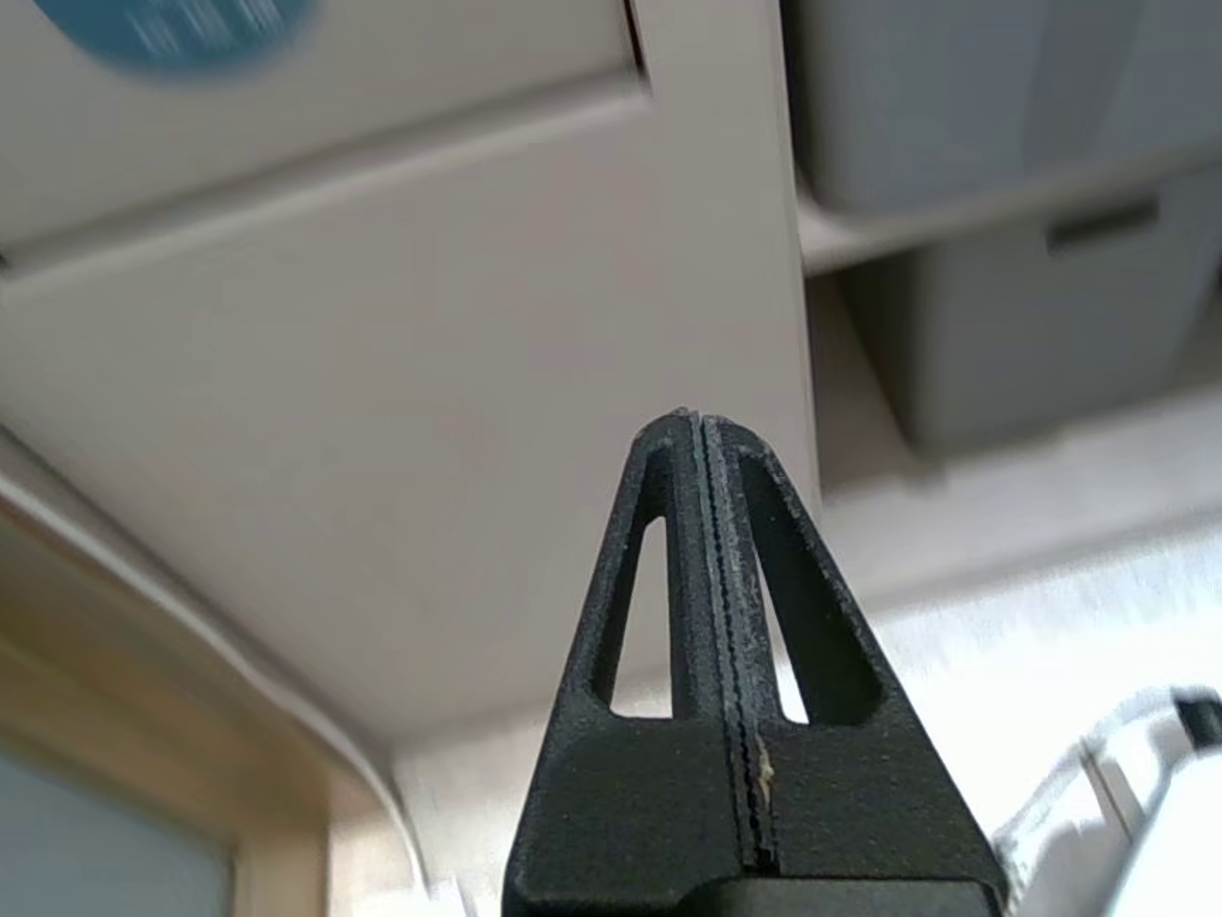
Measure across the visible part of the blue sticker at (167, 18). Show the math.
Actual span ≈ 8.4 cm
Edge pixels: (48, 18), (306, 18)
Span in pixels = 306 − 48 = 258 px
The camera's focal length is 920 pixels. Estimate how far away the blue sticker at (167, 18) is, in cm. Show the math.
Distance = focal length × actual span / span in pixels = 920 × 8.4 / 258 = 30.0 cm
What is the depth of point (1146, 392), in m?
0.81
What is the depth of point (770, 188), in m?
0.41
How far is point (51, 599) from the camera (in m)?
0.51
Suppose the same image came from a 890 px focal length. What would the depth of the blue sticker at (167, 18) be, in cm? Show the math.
Distance = focal length × actual span / span in pixels = 890 × 8.4 / 258 = 29.0 cm
